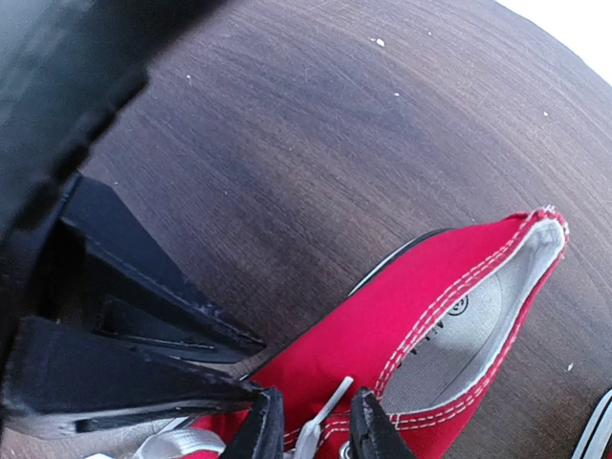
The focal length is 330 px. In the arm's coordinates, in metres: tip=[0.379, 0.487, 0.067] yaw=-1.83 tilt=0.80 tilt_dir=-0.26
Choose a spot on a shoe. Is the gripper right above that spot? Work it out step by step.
Shoe: at (424, 334)
Going straight down, the gripper lands at: (316, 399)
Offset right in the picture ≈ 0.034 m
Offset up in the picture ≈ 0.019 m
Picture right, in the arm's axes = (cos(yaw), sin(yaw)) = (cos(-1.83), sin(-1.83)) = (-0.256, -0.967)
Picture up, in the arm's axes = (-sin(yaw), cos(yaw)) = (0.967, -0.256)
Move = offset right × picture right + offset up × picture up = 0.034 × (-0.256, -0.967) + 0.019 × (0.967, -0.256) = (0.010, -0.038) m
Target = tip + move = (0.379, 0.487) + (0.010, -0.038) = (0.389, 0.449) m
Distance to move = √(0.010² + (-0.038)²) = 0.039 m
Lined up (within 0.02 m)? 0.039 ≥ 0.02, so no
